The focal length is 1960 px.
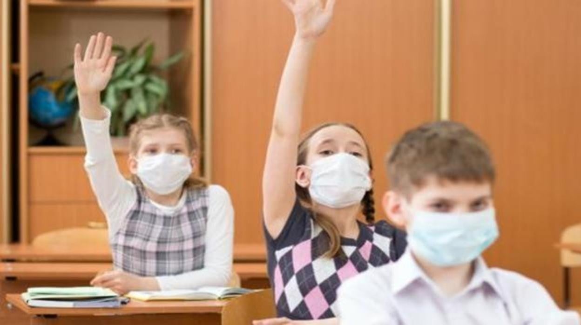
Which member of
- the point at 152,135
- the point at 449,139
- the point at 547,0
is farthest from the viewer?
the point at 547,0

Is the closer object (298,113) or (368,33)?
(298,113)

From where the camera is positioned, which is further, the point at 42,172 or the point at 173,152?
the point at 42,172

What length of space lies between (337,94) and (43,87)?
4.87ft

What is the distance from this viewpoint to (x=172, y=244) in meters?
5.80

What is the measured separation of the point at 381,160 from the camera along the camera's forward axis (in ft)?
33.0

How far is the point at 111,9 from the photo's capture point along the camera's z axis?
10.2 m

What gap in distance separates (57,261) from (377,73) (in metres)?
3.25

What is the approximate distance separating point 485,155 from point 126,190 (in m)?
2.94

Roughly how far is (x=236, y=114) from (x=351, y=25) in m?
0.74

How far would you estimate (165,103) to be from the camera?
390 inches

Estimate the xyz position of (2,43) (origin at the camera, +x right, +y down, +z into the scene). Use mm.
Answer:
(-1374, -570, 9353)

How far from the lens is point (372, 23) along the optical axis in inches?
392

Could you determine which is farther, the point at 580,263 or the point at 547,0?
the point at 547,0

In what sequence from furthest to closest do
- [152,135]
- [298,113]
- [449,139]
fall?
[152,135]
[298,113]
[449,139]

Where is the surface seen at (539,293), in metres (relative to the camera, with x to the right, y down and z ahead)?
(0.38, 0.20, 3.03)

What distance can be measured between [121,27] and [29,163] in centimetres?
120

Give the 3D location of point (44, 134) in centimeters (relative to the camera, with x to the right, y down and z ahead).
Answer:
(-126, -14, 1002)

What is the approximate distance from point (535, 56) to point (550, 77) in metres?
0.14

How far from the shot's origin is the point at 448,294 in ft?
9.78

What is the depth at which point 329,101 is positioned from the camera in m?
9.94

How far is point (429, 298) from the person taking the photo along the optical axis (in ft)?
9.76

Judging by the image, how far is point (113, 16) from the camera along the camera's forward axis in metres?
10.4
